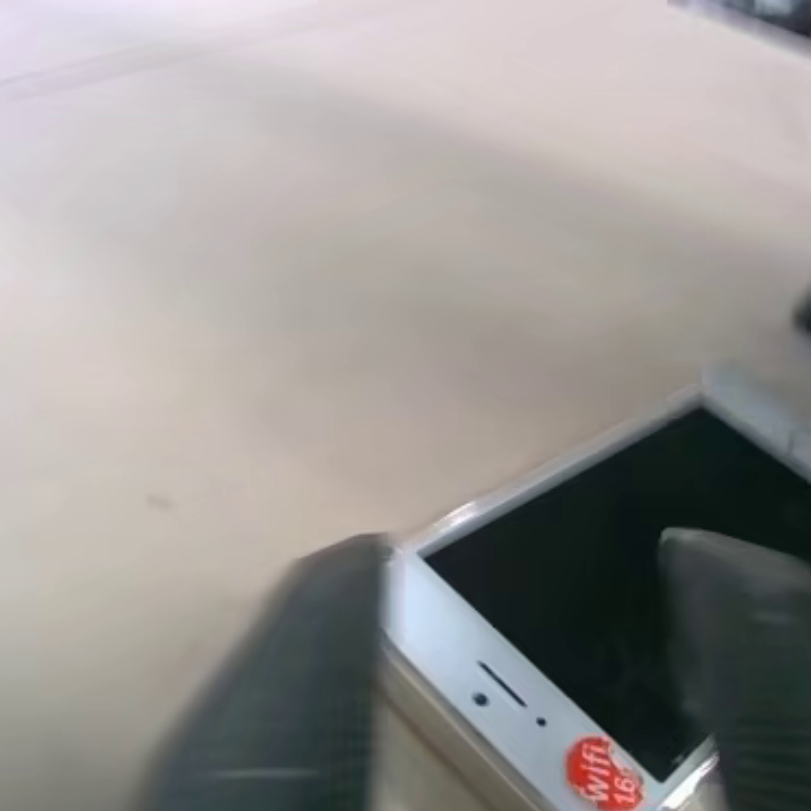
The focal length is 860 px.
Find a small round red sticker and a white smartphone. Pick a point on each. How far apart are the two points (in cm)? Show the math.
Small round red sticker: pixel (611, 785), depth ≈ 11.6 cm
White smartphone: pixel (489, 642), depth ≈ 12.8 cm
Gap in the image plane ≈ 2.4 cm
Depth gap = 12.8 - 11.6 = 1.2 cm
Straight-line distance = sqrt(gap in the image plane^2 + depth gap^2) = sqrt(2.4^2 + 1.2^2) = 2.7 cm
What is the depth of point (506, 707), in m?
0.120
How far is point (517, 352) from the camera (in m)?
0.189
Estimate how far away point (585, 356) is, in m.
0.194
